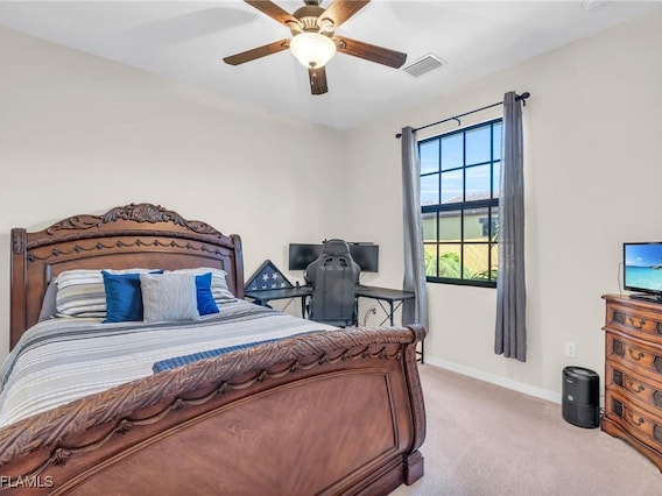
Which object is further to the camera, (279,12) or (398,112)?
(398,112)

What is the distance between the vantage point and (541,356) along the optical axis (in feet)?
9.12

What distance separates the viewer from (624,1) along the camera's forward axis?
2.18 m

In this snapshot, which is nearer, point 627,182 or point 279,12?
point 279,12

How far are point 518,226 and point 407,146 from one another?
1490 mm

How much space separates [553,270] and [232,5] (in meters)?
3.07

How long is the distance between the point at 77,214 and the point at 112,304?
1.03 metres

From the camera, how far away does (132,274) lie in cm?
266

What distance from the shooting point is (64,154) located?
2.90 meters

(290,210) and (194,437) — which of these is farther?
(290,210)

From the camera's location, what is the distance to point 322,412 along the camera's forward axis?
55.9 inches

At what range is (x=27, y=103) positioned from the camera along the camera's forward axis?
2.76 metres

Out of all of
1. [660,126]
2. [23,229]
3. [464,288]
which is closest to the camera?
[660,126]

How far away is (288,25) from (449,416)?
2.79 metres

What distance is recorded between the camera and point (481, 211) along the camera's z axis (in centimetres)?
331

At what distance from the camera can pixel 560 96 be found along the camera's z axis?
2692mm

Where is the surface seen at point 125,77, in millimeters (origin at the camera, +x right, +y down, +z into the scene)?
(-1821, -1519, 3165)

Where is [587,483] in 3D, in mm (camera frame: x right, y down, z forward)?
(1350, 1237, 1753)

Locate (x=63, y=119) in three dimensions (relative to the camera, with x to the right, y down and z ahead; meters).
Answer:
(-2.15, -1.04, 2.89)

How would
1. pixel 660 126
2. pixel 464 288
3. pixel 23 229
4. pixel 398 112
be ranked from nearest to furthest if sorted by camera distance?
pixel 660 126 < pixel 23 229 < pixel 464 288 < pixel 398 112

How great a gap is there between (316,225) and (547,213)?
8.60 feet

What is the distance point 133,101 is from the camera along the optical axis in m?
3.21

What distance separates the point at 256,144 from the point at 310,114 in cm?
78
